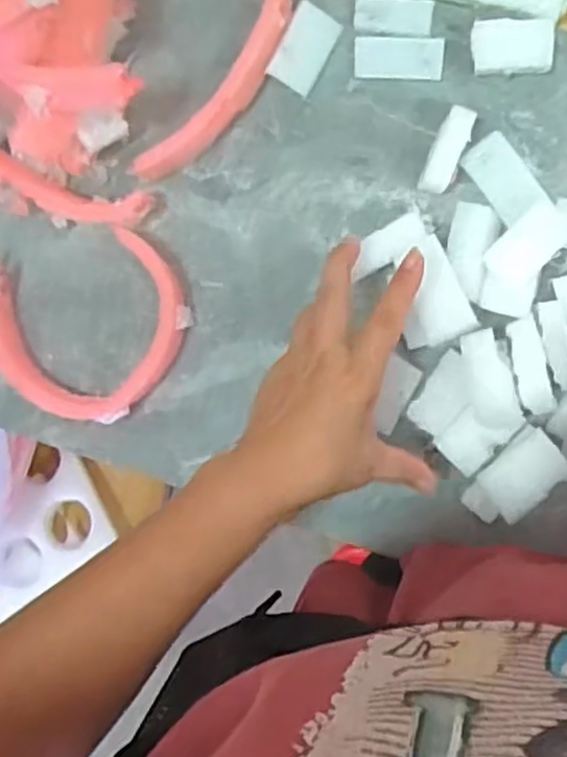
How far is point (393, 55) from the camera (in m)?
0.461
